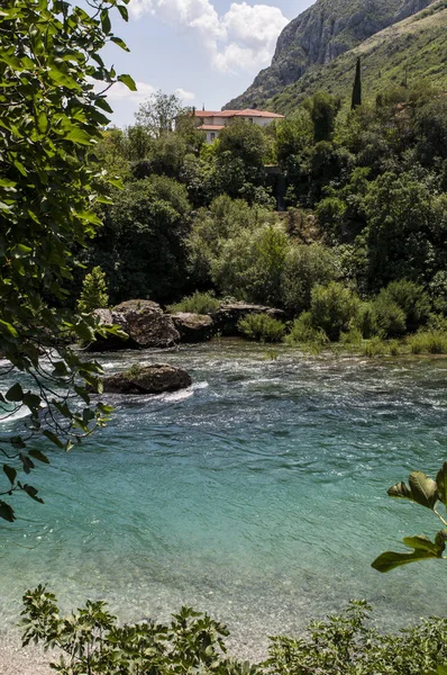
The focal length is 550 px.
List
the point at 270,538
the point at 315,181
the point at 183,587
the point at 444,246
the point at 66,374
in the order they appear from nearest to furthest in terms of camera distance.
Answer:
the point at 66,374 → the point at 183,587 → the point at 270,538 → the point at 444,246 → the point at 315,181

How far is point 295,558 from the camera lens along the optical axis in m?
6.93

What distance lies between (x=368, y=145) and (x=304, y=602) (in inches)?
1450

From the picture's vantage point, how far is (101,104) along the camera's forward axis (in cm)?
248

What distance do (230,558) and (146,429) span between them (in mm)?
5889

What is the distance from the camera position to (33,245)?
2.38 m

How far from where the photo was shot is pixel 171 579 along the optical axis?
6336 mm

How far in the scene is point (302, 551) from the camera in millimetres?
7102

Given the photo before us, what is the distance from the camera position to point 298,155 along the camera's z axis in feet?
138

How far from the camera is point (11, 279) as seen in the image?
2.33 metres

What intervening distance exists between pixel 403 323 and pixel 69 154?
24310 millimetres

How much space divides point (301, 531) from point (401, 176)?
2833 centimetres

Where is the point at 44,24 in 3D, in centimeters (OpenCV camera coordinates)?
(-74, -129, 225)

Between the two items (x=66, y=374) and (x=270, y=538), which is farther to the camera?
(x=270, y=538)

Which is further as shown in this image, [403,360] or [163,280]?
[163,280]

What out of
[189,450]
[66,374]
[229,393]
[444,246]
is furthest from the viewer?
[444,246]

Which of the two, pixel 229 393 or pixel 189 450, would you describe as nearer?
pixel 189 450

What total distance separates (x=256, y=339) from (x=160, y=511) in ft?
57.4

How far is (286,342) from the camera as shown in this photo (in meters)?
24.5

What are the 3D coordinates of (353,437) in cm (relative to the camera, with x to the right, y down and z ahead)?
(282, 216, 1184)

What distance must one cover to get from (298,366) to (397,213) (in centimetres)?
1450

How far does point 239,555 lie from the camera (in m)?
7.00

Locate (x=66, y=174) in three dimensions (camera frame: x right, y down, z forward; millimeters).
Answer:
(-688, -713, 2396)
